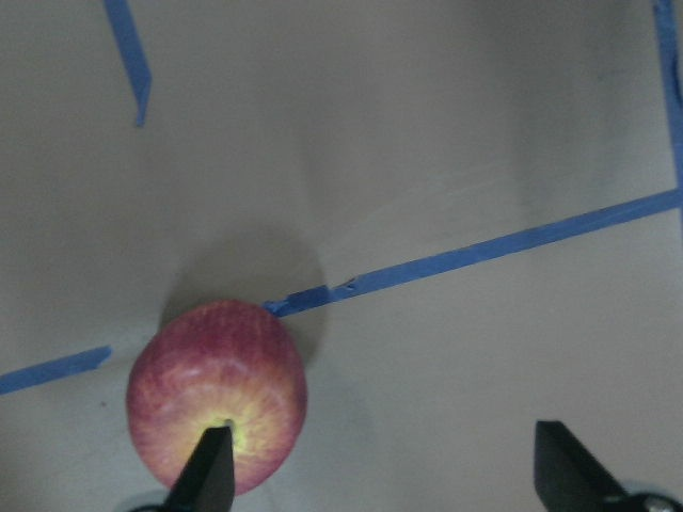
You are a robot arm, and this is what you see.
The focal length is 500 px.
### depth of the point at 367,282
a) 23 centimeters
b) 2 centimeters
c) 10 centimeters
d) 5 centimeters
a) 23 centimeters

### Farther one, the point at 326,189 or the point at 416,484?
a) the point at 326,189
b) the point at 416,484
b) the point at 416,484

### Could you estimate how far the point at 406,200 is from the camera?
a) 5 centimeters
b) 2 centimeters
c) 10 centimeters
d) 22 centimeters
d) 22 centimeters

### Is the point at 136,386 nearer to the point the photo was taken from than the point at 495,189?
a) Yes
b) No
a) Yes

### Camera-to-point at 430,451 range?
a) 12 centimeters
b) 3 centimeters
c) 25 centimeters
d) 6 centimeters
c) 25 centimeters

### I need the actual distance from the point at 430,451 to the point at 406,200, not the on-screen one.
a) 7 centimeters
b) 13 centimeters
b) 13 centimeters

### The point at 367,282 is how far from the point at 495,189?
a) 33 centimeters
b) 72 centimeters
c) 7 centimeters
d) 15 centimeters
c) 7 centimeters

